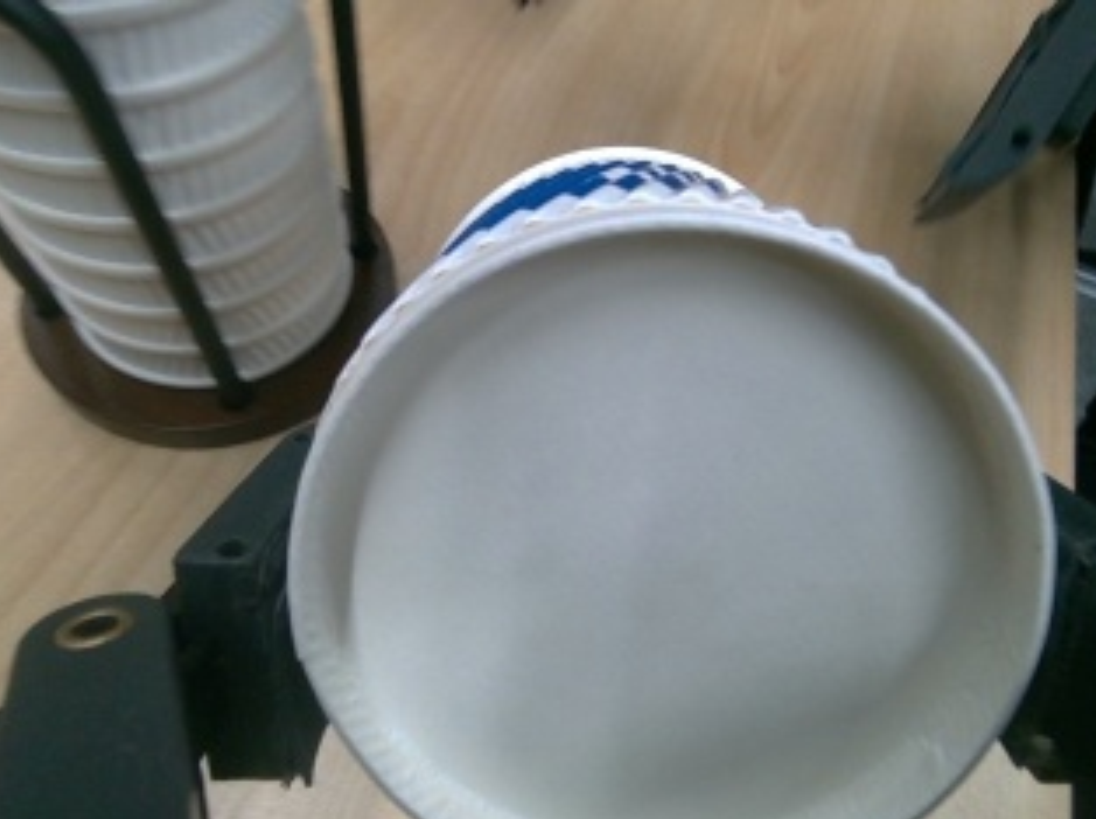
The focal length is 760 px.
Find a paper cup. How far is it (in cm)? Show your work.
Pixel: (674, 544)
Opposite edges: (299, 493), (1045, 493)
Span in the image = 1045 - 299 = 746 px
True span ≈ 6.7 cm
Distance from the camera = focal length · true span / span in the image = 760 · 6.7 / 746 = 6.8 cm
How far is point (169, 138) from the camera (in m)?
0.144
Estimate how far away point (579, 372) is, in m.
0.068
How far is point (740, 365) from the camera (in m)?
0.068
